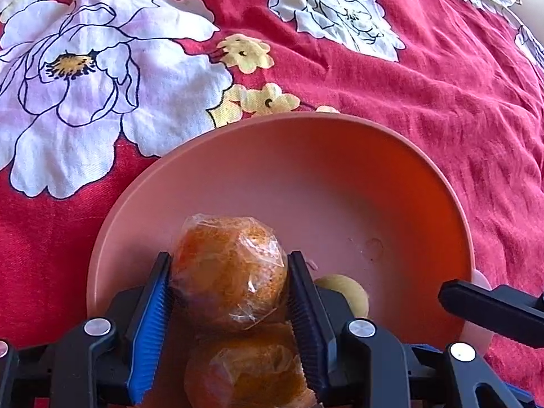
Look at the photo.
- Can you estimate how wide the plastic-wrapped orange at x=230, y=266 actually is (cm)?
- About 3.5 centimetres.
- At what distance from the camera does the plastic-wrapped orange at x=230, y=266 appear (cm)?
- About 9.8 centimetres.
